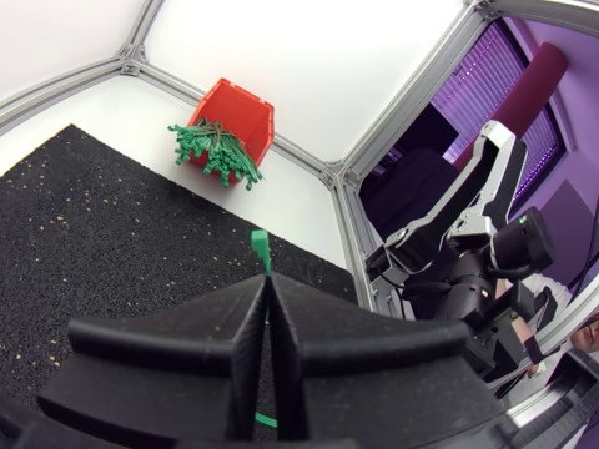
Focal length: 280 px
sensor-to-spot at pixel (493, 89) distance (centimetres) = 222.6
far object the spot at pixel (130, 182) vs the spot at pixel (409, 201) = spot at pixel (409, 201)
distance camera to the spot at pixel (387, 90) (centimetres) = 70.7
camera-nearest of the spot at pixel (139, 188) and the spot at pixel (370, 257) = spot at pixel (139, 188)
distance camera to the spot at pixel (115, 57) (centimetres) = 51.1
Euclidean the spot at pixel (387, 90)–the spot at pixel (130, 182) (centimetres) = 68.8
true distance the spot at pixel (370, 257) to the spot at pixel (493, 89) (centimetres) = 295.7
